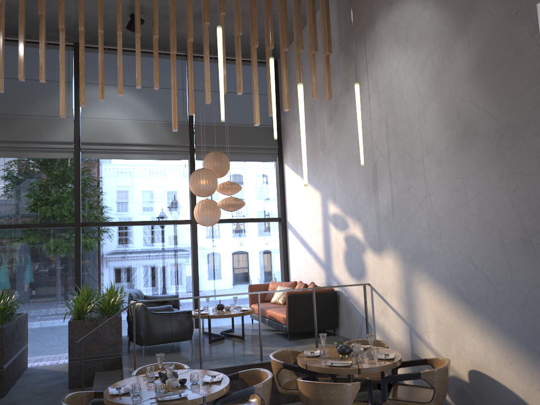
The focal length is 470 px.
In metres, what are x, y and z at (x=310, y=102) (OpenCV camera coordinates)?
(0.72, -1.77, 8.26)

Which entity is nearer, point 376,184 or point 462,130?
point 462,130

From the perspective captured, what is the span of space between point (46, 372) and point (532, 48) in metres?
7.74

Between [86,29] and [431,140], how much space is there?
6.25 meters

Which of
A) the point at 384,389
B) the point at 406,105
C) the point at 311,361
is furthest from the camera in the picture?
the point at 406,105

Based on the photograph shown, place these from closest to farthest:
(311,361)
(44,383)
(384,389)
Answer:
(384,389)
(311,361)
(44,383)

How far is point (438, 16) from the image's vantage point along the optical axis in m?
5.02

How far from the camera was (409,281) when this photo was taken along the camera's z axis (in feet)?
18.3

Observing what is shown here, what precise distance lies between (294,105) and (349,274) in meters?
3.63

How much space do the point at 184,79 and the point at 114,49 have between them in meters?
1.41

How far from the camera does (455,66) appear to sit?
4777 millimetres

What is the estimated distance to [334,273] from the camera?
7.48 m

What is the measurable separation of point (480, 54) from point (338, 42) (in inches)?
123

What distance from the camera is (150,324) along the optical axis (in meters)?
6.41

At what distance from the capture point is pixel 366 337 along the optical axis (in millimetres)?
6547

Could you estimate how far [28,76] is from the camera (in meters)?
8.32

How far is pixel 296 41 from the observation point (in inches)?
273

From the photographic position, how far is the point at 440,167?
16.5 feet

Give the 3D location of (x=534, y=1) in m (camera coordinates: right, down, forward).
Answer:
(2.20, -1.66, 3.88)

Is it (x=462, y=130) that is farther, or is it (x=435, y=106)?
(x=435, y=106)

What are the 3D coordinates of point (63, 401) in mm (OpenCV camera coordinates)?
(-1697, 1632, 3844)

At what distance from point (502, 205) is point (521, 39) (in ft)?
4.73

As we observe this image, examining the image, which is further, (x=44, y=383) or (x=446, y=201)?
(x=44, y=383)
